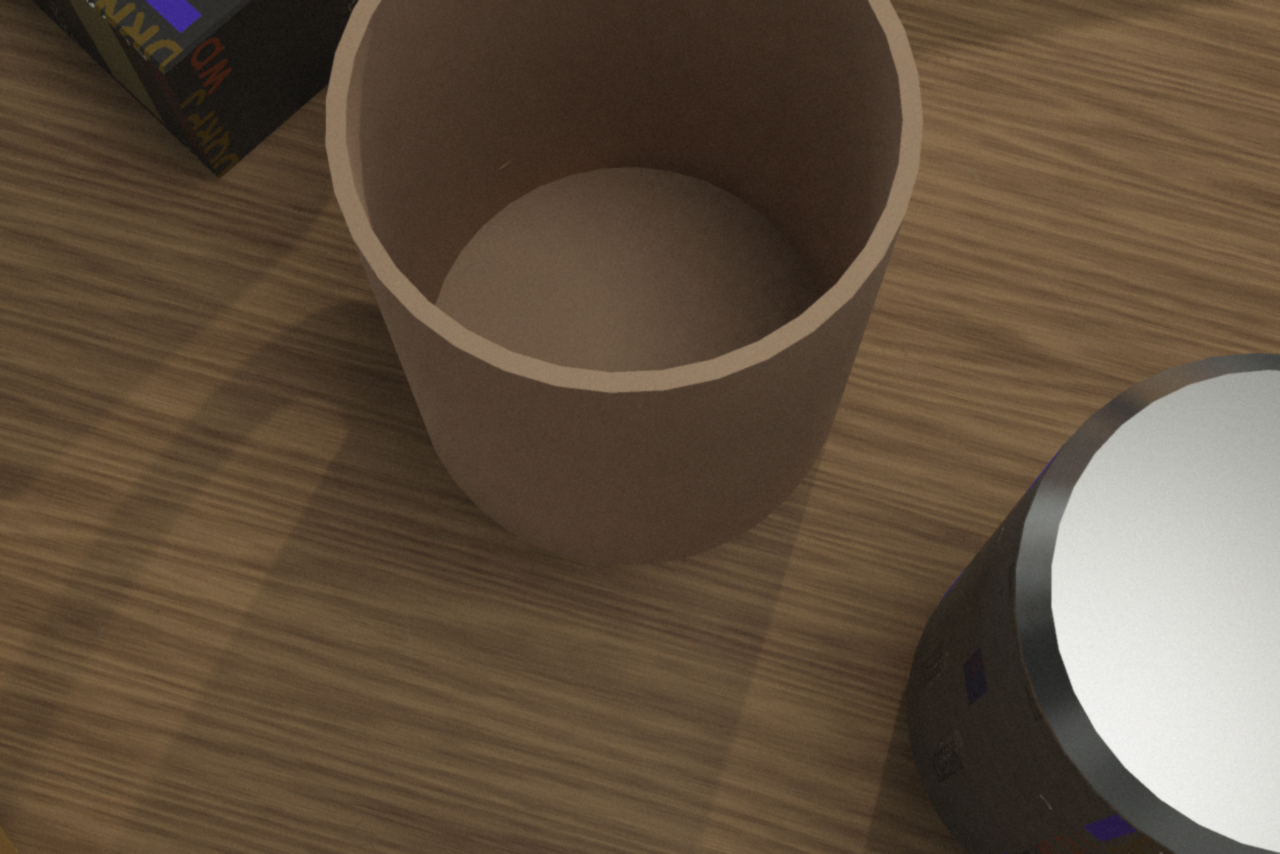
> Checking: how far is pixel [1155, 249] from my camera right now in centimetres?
36.8 cm
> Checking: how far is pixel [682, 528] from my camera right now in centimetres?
32.4 cm
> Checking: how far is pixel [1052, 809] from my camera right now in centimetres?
25.4 cm
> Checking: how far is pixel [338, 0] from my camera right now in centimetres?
35.8 cm
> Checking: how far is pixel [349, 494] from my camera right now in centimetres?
35.2 cm
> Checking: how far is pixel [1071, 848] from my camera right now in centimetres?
26.3 cm
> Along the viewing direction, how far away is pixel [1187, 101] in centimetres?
37.8 cm
